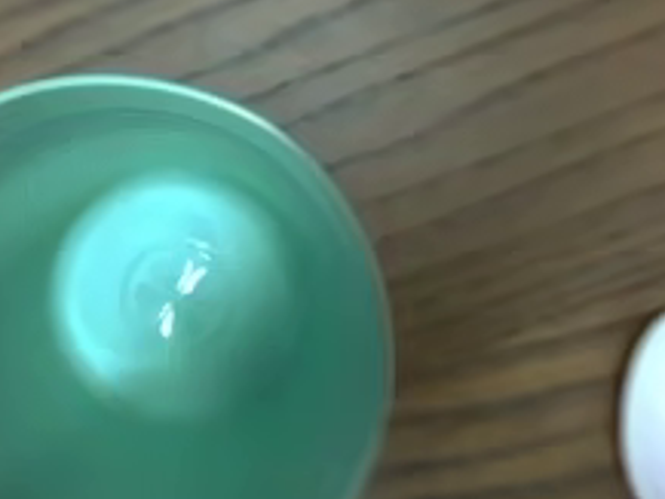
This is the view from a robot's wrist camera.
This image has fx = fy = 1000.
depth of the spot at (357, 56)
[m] Its depth is about 0.210 m.
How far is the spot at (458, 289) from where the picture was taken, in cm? It's roughly 21.2 cm from the lens.
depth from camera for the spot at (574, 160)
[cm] The spot at (574, 160) sits about 21.1 cm away.
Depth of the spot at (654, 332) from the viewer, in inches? The depth is 7.9 in.
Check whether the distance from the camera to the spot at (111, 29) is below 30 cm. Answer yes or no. yes
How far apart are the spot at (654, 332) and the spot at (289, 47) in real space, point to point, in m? It's about 0.092 m.
